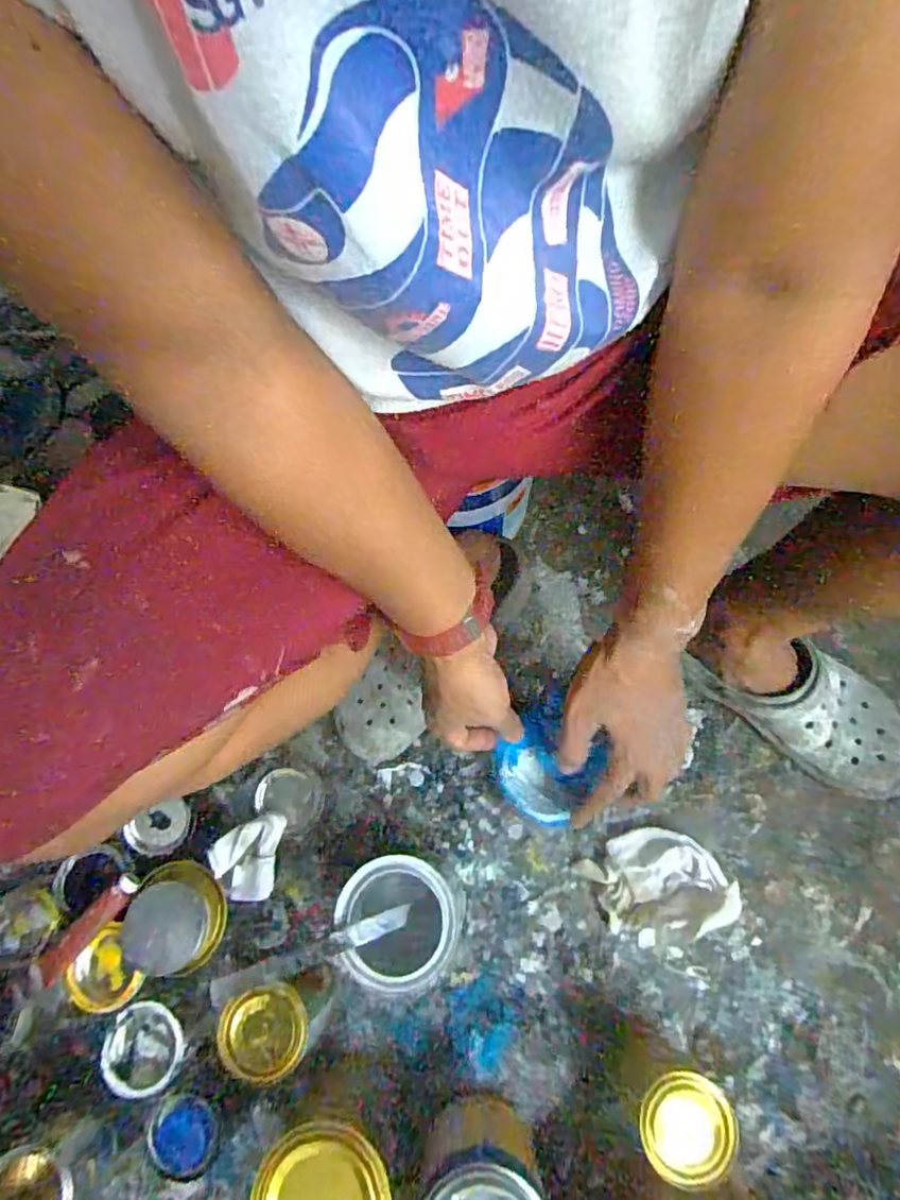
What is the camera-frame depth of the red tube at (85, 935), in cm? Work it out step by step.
Edges: (133, 877), (40, 979)
Physical span across the view ≈ 12.8 cm
Apparent span = √((133 − 40)² + (979 − 877)²) = 138 px
Focal length ≈ 620 px
Depth = focal length × physical span ÷ apparent span = 620 × 12.8 ÷ 138 = 57.5 cm
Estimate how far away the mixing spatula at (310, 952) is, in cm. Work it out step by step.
Edges: (211, 997), (410, 911)
Physical span across the view ≈ 17.4 cm
Apparent span = √((410 − 211)² + (997 − 911)²) = 217 px
Depth = focal length × physical span ÷ apparent span = 620 × 17.4 ÷ 217 = 49.7 cm
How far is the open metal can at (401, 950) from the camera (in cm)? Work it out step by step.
Edges: (397, 854), (397, 999)
Physical span across the view ≈ 13.6 cm
Apparent span = 999 − 854 = 145 px
Depth = focal length × physical span ÷ apparent span = 620 × 13.6 ÷ 145 = 58.2 cm
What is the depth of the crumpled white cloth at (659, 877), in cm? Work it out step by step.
Edges: (591, 883), (738, 883)
Physical span across the view ≈ 14.8 cm
Apparent span = 738 − 591 = 147 px
Depth = focal length × physical span ÷ apparent span = 620 × 14.8 ÷ 147 = 62.4 cm
